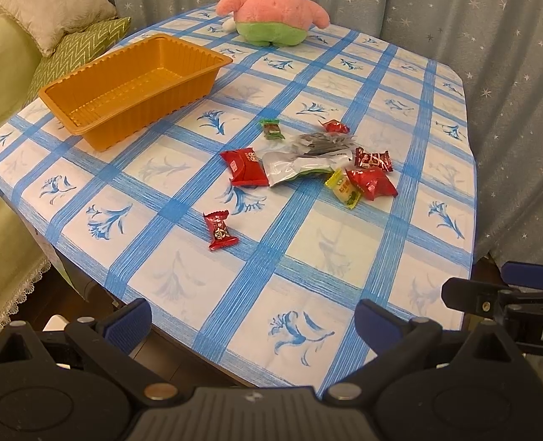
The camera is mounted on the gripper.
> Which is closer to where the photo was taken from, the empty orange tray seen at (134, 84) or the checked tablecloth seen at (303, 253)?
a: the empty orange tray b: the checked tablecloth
b: the checked tablecloth
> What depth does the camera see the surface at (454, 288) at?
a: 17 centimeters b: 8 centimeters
a: 17 centimeters
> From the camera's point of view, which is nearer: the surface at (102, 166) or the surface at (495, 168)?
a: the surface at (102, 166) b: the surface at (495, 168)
a: the surface at (102, 166)
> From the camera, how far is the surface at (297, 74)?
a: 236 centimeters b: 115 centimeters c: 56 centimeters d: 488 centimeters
c: 56 centimeters
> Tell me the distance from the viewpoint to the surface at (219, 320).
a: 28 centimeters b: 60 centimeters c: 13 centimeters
a: 28 centimeters
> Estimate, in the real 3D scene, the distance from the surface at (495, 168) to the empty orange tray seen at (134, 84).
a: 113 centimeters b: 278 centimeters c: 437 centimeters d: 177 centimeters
a: 113 centimeters
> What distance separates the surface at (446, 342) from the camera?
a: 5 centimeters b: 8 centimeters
b: 8 centimeters
